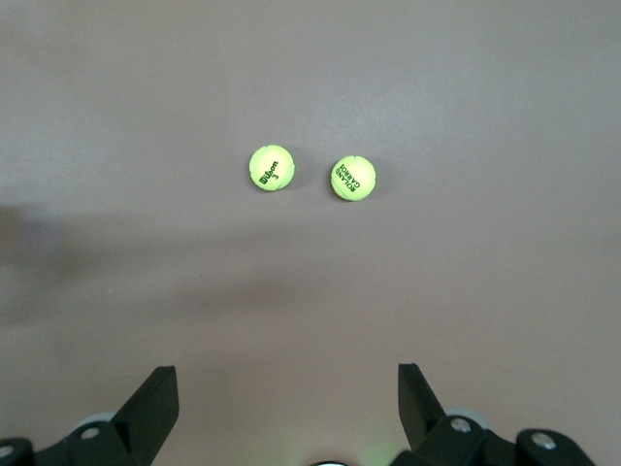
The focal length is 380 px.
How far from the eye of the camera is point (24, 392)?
67.5 cm

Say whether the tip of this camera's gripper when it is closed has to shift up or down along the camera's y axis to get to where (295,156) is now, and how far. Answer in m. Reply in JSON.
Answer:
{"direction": "up", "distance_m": 0.185}

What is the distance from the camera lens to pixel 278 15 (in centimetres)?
56.9

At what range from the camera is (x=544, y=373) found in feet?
2.216

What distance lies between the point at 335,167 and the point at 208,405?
48.5cm

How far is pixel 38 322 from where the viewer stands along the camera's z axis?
0.653m

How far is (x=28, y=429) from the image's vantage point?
686 millimetres

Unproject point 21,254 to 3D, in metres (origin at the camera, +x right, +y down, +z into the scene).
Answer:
(-0.494, 0.034, 0.632)

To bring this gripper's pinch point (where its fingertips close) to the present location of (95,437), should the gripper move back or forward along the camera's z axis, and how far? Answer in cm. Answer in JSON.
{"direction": "back", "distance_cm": 6.2}

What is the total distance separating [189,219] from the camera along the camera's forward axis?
2.045 ft

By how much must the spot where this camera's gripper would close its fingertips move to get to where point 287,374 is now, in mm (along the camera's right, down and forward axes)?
(-34, 191, 510)

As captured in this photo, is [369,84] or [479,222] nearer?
[369,84]

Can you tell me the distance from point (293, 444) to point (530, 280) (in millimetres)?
521

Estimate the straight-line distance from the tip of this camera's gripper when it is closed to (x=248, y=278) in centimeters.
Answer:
48.8

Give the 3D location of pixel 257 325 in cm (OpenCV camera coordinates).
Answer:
(-9.6, 15.9, 65.7)

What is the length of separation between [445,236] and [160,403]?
1.880 feet

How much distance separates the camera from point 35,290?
25.31 inches

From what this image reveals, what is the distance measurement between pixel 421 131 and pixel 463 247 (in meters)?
0.206

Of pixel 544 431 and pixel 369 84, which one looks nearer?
pixel 544 431

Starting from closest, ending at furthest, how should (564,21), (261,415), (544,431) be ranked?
(544,431), (564,21), (261,415)

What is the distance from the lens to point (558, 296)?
2.132 ft

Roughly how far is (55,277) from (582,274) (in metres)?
0.909

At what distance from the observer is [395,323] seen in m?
0.658

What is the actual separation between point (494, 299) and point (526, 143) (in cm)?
26.7

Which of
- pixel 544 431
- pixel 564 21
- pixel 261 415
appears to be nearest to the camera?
pixel 544 431

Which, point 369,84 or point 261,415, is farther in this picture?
point 261,415

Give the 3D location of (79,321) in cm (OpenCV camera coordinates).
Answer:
(-41.1, 15.3, 65.4)
